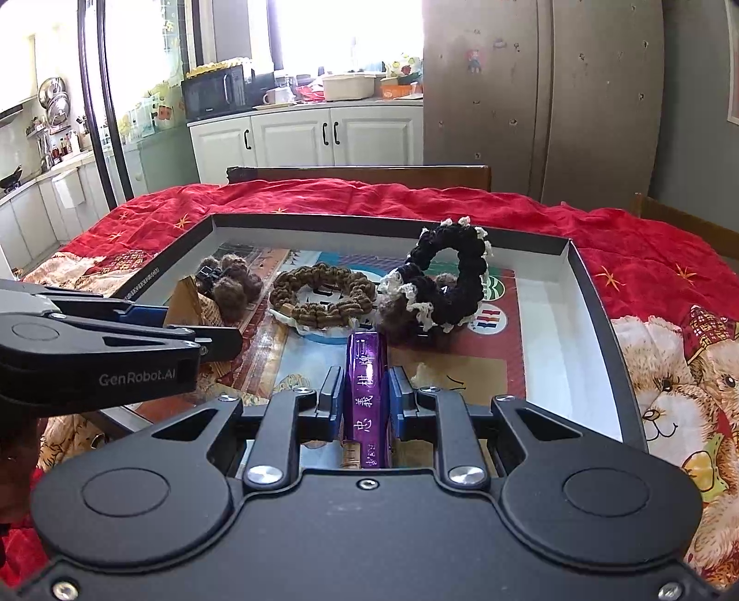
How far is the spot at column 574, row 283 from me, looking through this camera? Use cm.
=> About 21.0 cm
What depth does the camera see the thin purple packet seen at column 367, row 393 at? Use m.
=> About 0.123 m
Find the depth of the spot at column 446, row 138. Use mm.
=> About 1100 mm
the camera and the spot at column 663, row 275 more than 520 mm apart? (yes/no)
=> No
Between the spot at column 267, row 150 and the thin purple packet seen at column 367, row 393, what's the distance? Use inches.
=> About 71.0 in
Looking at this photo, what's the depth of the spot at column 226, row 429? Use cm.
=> About 7.2 cm
